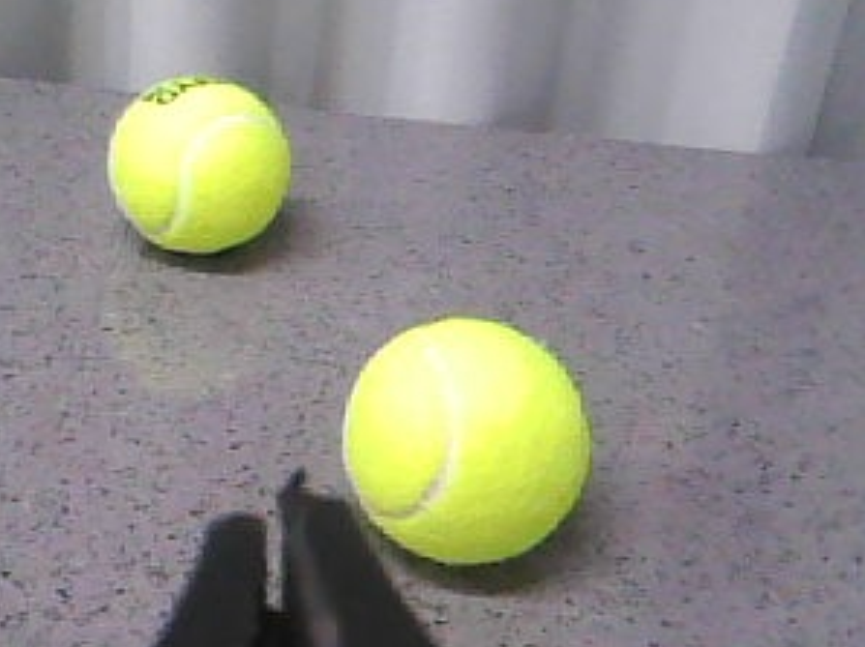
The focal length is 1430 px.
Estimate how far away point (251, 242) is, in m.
0.56
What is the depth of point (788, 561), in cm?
41.5
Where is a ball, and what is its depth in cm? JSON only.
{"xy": [462, 416], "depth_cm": 37.0}
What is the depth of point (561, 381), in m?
0.39
